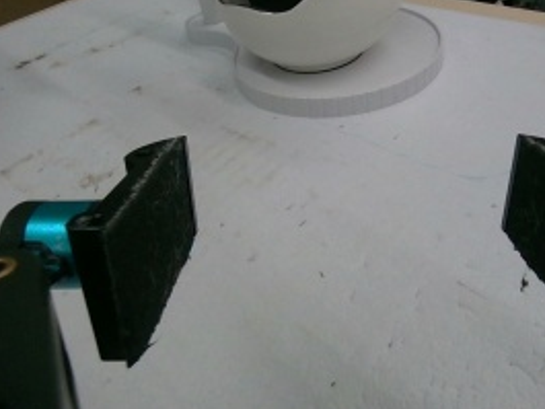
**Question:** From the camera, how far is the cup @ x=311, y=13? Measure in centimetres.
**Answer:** 26.6

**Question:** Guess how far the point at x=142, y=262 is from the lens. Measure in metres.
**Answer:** 0.083

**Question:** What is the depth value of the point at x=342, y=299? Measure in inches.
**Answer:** 7.8

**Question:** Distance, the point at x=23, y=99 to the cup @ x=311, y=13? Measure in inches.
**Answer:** 11.1

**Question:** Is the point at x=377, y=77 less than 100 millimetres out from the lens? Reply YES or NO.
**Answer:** NO

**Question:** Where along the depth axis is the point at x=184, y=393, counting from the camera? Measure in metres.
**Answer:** 0.183

